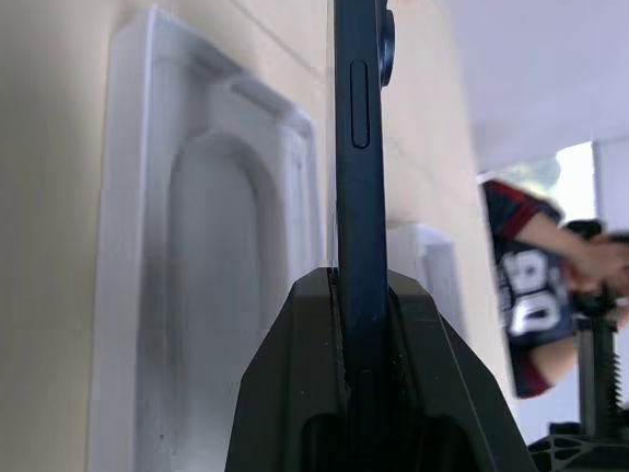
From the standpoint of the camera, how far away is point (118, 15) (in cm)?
14.5

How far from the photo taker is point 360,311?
0.071 meters

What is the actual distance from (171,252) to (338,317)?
85mm

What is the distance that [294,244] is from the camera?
0.205 m

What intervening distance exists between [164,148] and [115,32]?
0.041m

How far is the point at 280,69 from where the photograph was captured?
23.2 centimetres

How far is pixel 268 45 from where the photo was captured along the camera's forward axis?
0.227 m

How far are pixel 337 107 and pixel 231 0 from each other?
160 millimetres

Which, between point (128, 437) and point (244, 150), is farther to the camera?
point (244, 150)

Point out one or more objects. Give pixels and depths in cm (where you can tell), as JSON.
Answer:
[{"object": "person", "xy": [530, 297]}, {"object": "phone", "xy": [360, 144], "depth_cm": 7.9}]

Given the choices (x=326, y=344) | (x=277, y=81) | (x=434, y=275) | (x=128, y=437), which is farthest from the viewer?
(x=434, y=275)

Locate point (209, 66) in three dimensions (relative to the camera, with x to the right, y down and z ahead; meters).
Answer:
(-0.043, -0.070, 0.178)

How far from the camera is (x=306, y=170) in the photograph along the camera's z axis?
229mm

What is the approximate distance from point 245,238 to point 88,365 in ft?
0.263

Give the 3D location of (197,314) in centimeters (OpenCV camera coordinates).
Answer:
(-3.9, 2.6, 14.3)

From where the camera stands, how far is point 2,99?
10.8cm

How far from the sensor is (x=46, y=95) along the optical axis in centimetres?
11.8

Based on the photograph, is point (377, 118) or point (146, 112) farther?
point (146, 112)
